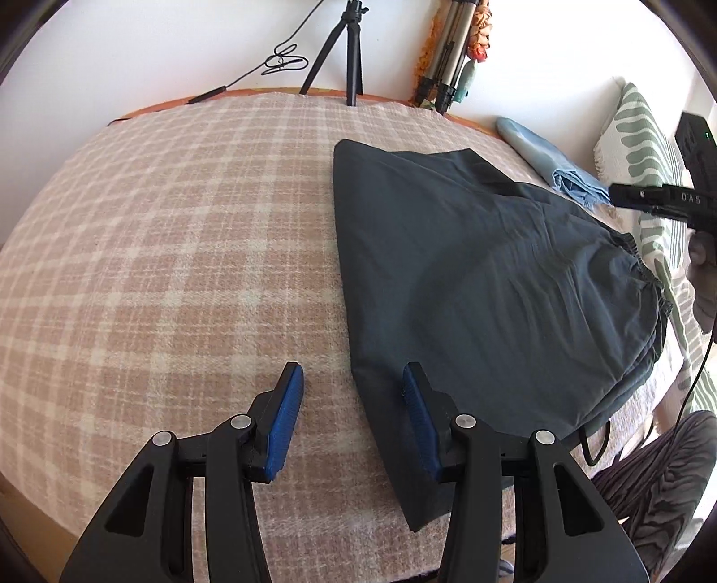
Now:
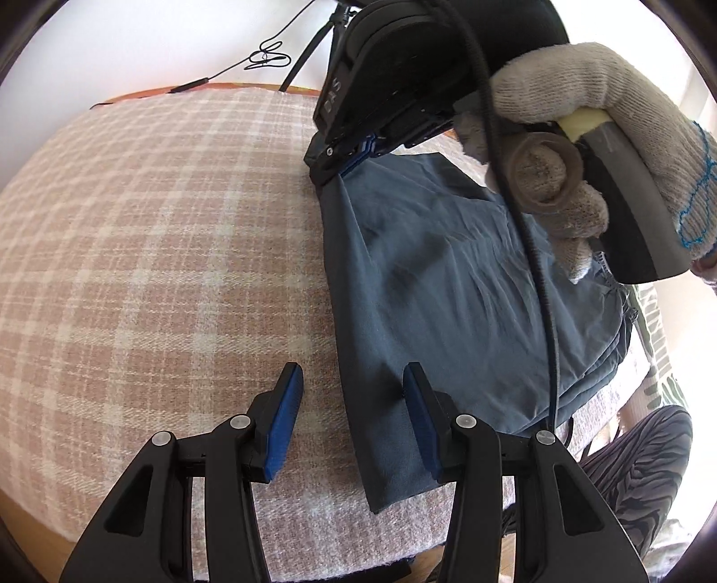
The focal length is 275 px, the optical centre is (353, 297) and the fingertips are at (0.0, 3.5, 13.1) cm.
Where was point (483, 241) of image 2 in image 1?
[522, 242]
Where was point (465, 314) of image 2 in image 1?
[506, 322]
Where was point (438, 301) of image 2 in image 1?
[478, 309]
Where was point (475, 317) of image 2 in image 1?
[516, 325]
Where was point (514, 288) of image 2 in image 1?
[556, 287]
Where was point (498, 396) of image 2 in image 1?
[539, 404]
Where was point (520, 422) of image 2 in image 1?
[563, 429]
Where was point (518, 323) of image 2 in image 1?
[558, 326]
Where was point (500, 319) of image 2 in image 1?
[541, 324]
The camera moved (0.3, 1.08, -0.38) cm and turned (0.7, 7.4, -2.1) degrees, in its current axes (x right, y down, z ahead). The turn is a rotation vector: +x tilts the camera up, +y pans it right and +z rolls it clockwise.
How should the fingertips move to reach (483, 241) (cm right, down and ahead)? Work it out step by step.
Same point in image 1: (522, 242)
Lens distortion: too large to triangulate
Estimated depth ≈ 22.7 cm
Right of the camera ≈ 11.9 cm
Down from the camera ≈ -5.1 cm
Offset = (right, down, depth) - fingertips = (11.9, -5.1, 22.7) - (0.0, 3.5, 13.1) = (11.9, -8.6, 9.6) cm
Between the fingers? no
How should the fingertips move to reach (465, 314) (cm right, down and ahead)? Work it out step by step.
Same point in image 1: (506, 322)
Lens distortion: too large to triangulate
Estimated depth ≈ 17.4 cm
Right of the camera ≈ 7.5 cm
Down from the camera ≈ 1.1 cm
Offset = (right, down, depth) - fingertips = (7.5, 1.1, 17.4) - (0.0, 3.5, 13.1) = (7.5, -2.4, 4.3) cm
Between the fingers? no
